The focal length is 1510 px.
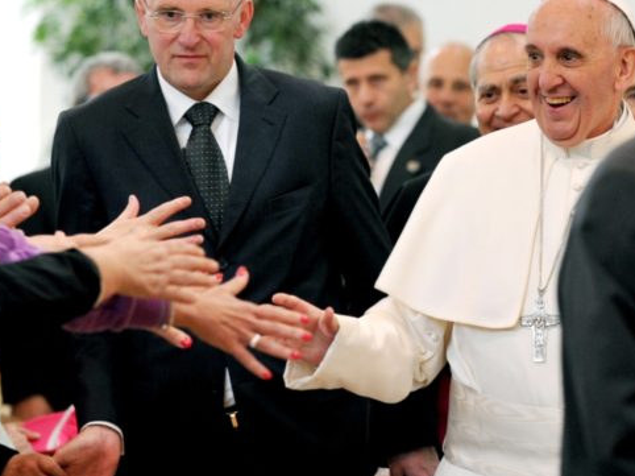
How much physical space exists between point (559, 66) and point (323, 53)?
7.51 meters

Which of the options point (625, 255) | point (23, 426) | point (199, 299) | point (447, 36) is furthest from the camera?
point (447, 36)

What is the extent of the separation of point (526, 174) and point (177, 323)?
1.24m

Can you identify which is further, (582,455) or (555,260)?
(555,260)

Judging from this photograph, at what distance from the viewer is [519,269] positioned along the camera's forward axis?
373 cm

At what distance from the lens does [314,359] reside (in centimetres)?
362

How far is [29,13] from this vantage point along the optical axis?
11343 mm

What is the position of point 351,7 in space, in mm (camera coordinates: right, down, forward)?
(252, -1728, 11294)

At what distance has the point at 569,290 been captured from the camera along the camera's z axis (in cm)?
243

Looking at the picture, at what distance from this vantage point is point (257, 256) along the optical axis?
13.5 feet

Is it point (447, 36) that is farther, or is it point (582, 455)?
point (447, 36)

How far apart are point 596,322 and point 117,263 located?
0.91 m

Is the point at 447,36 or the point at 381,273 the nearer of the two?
the point at 381,273

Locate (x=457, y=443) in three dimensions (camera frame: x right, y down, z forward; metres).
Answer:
(0.35, 0.51, 3.78)

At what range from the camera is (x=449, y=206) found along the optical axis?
391 centimetres

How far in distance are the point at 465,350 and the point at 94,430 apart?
39.2 inches

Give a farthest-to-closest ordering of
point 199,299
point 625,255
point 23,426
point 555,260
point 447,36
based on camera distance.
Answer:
point 447,36 > point 23,426 > point 555,260 > point 199,299 > point 625,255

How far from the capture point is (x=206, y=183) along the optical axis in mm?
4223

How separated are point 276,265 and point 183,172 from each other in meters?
0.37

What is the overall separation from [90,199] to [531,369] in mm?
1362

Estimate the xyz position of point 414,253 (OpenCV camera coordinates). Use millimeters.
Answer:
(249, 41, 3884)

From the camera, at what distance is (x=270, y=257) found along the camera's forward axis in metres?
4.13

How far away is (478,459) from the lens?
12.2 feet
